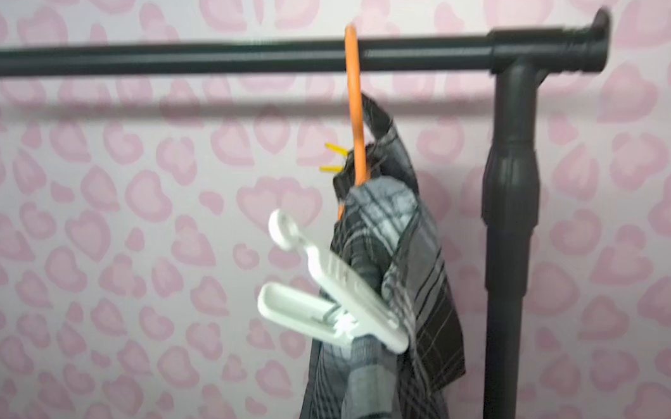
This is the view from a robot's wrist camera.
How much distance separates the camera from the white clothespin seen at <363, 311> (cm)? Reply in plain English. In camera coordinates, the white clothespin seen at <363, 311> has a depth of 15 centimeters.
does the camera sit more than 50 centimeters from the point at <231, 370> yes
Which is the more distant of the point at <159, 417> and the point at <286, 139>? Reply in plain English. Ranking the point at <159, 417> and the point at <286, 139> by depth, the farther comes out as the point at <159, 417>.
